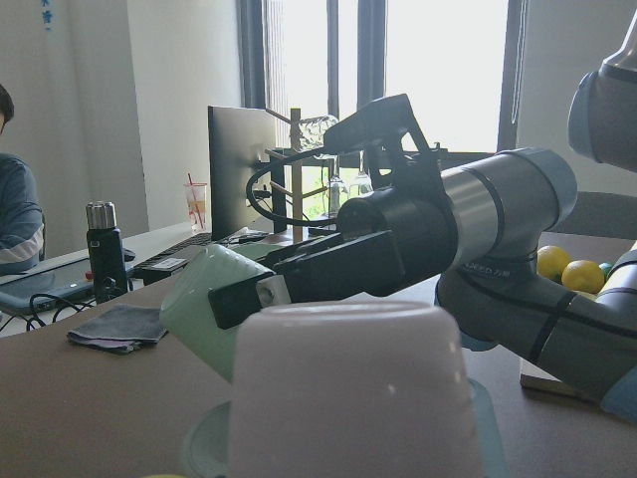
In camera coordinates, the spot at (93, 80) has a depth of 2.422 meters.
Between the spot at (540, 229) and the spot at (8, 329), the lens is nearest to the spot at (540, 229).
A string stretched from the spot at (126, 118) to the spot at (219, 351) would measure 2.480 meters.
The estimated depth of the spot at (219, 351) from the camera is 0.267 meters.
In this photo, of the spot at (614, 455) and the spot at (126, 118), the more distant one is the spot at (126, 118).
